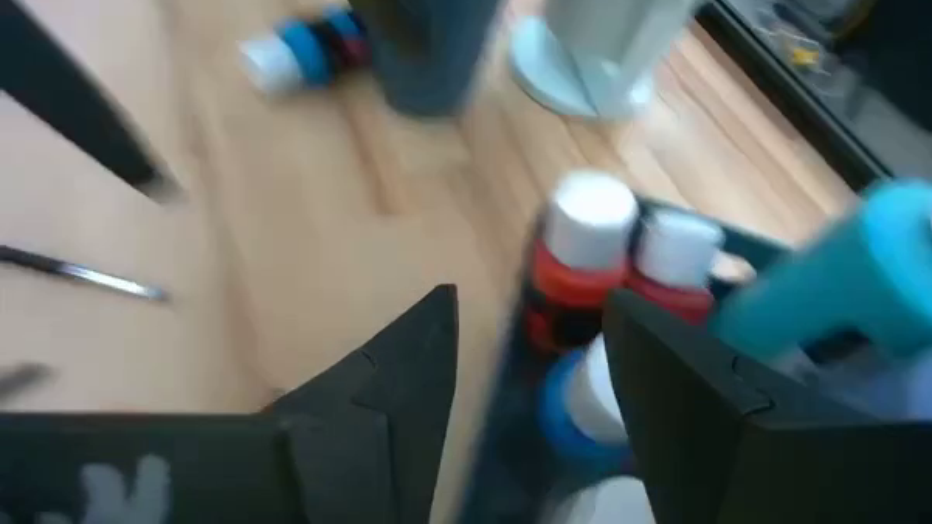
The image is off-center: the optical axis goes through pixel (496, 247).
From the gripper's fingertips, what is the position of the blue paint bottle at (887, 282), in millimeters? Axes: x right, y down, z forward.
Answer:
[86, -10, 12]
